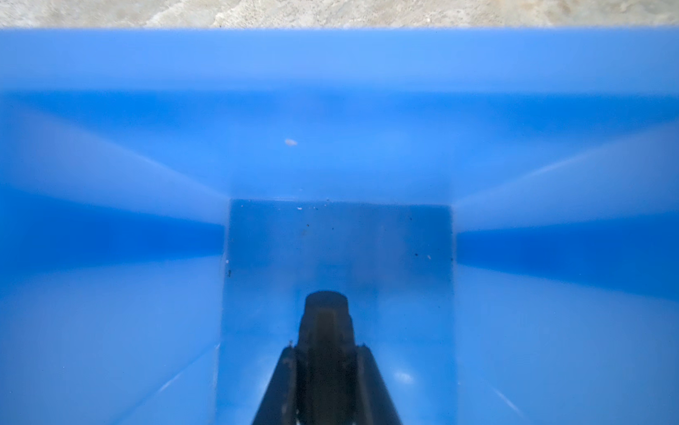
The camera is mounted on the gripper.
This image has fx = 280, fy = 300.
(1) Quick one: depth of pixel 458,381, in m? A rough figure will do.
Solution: Approximately 0.15 meters.
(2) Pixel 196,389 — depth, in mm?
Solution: 130 millimeters.
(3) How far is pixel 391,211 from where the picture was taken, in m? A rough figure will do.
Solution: About 0.16 meters from the camera.
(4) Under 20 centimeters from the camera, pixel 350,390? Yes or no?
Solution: yes
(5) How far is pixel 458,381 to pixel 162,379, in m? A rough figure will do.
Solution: Around 0.14 meters, point to point.
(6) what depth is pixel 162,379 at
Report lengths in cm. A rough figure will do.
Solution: 11 centimeters or so.
